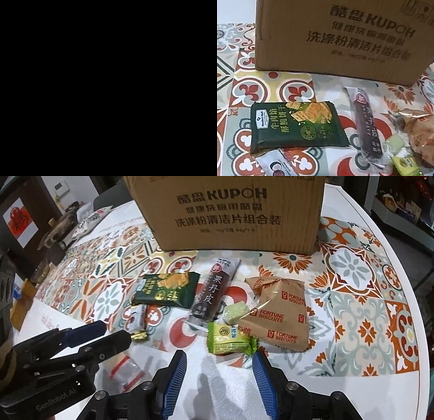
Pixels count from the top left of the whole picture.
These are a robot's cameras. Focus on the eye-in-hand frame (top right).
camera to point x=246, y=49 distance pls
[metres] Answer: ~0.251 metres
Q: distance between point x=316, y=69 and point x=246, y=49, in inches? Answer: ~3.9 inches
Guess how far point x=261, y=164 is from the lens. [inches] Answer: ~5.6 inches
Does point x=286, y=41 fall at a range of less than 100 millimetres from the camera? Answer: No
